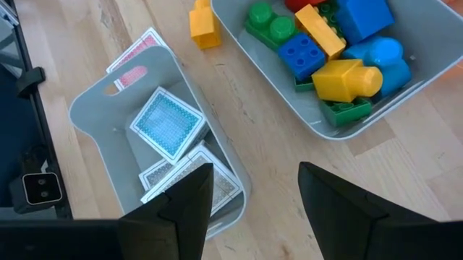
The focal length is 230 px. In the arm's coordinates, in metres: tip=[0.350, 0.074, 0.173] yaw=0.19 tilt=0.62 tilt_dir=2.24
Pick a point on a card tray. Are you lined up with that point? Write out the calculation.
Card tray: pixel (95, 115)
Where the gripper would land, going straight down: (287, 174)
Gap right in the picture ≈ -0.215 m
Gap up in the picture ≈ 0.067 m
Picture right, in the arm's axes = (cos(yaw), sin(yaw)) = (cos(0.19), sin(0.19)) = (0.982, 0.189)
Picture up, in the arm's axes = (-sin(yaw), cos(yaw)) = (-0.189, 0.982)
Move = gap right × picture right + gap up × picture up = -0.215 × (0.982, 0.189) + 0.067 × (-0.189, 0.982) = (-0.224, 0.025) m
Target = tip + move = (0.350, 0.074) + (-0.224, 0.025) = (0.126, 0.099) m
Distance to move = √((-0.224)² + 0.025²) = 0.225 m
Lined up (within 0.02 m)? 0.225 ≥ 0.02, so no
